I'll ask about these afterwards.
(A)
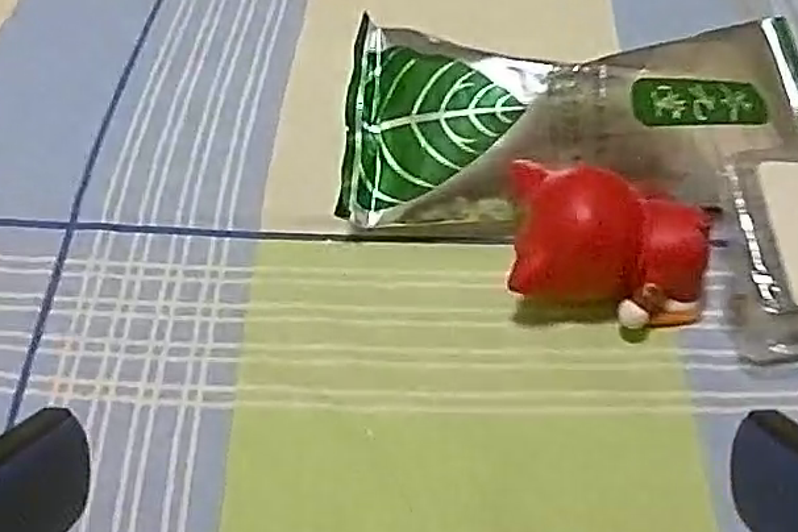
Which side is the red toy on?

right

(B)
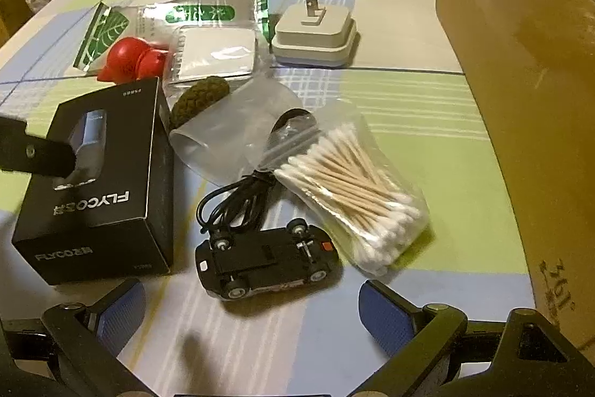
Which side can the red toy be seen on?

left

